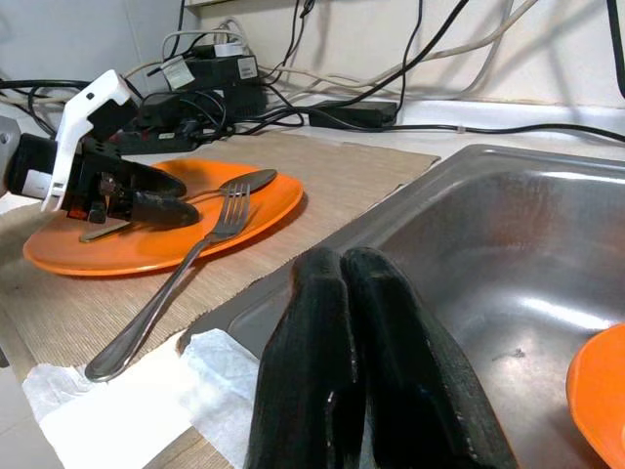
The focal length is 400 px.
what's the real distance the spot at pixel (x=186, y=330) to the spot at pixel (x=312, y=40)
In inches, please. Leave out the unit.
23.3

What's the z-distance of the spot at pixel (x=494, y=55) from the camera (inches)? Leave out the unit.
19.3

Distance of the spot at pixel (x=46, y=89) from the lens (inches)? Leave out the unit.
28.3

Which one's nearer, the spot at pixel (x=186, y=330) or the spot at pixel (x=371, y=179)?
spot at pixel (x=186, y=330)

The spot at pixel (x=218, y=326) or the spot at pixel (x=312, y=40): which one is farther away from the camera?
spot at pixel (x=312, y=40)

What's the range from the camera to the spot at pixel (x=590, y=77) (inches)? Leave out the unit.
17.4

